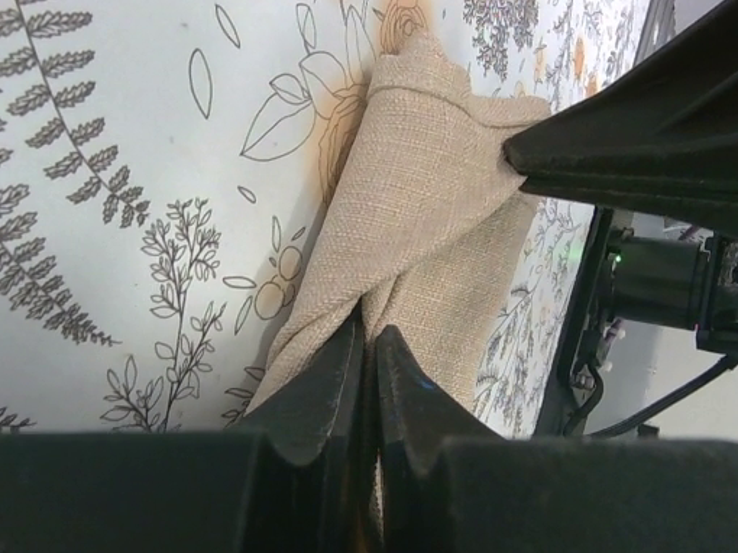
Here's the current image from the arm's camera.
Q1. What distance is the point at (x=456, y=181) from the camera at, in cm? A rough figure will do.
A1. Roughly 14 centimeters

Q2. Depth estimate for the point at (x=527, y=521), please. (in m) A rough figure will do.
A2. Roughly 0.03 meters

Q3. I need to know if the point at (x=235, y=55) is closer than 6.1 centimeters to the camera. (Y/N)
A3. N

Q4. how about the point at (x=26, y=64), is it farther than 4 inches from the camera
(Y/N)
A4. N

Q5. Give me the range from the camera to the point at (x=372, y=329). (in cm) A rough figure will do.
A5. Roughly 14 centimeters

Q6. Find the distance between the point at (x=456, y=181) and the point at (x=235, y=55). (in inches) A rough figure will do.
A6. Roughly 2 inches

